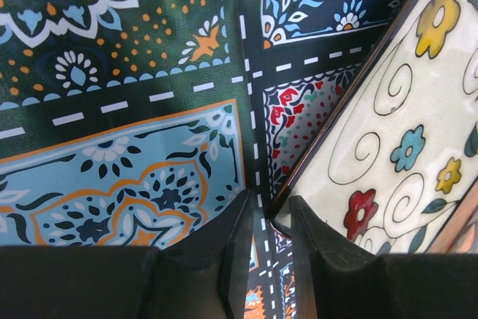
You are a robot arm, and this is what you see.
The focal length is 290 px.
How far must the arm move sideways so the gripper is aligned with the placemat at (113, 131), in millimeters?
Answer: About 56 mm left, I think.
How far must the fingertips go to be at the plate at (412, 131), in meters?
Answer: Approximately 0.109 m.
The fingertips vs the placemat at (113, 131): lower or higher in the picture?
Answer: The fingertips are lower in the picture.
